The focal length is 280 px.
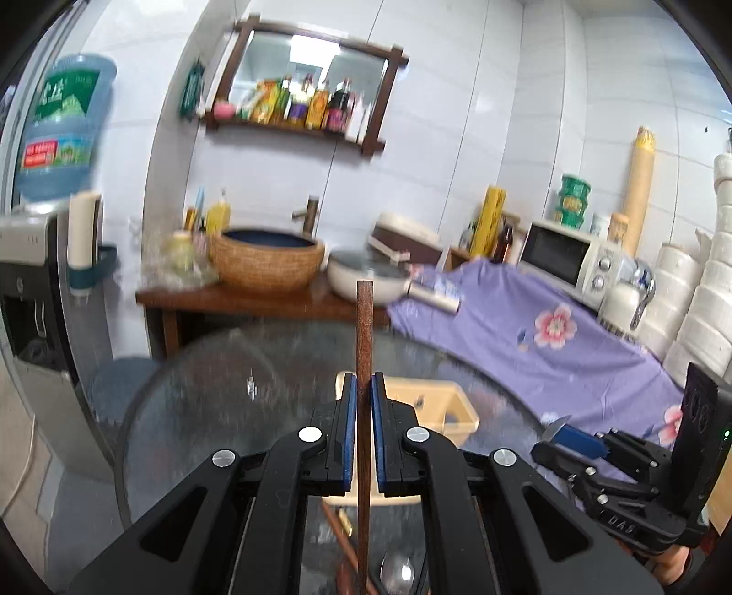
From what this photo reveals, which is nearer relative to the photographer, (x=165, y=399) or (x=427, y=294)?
(x=165, y=399)

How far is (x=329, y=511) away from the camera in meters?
0.267

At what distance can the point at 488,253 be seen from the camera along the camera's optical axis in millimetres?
1237

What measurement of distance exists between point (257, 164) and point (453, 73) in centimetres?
105.9

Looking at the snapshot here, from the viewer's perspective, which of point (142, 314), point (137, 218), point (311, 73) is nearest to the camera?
point (137, 218)

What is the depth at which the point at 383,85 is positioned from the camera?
3.049 feet

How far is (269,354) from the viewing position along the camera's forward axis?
1.809 feet

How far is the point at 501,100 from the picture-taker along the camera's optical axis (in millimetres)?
1110

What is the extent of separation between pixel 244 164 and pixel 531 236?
4.056 ft

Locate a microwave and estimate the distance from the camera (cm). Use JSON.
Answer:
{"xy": [567, 252], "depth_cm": 85.3}

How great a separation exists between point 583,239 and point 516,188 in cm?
54.3

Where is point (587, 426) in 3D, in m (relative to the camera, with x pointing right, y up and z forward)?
(0.611, -0.324, 0.538)

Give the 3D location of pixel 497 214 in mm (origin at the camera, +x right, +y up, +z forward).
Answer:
(634, 446, 1185)

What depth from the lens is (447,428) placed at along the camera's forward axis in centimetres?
24.2

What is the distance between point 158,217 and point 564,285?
1444 millimetres

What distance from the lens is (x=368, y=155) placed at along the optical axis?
1.061m

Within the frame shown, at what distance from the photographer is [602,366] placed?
1.927 feet

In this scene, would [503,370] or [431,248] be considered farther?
[431,248]

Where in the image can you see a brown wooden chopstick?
[364, 330]
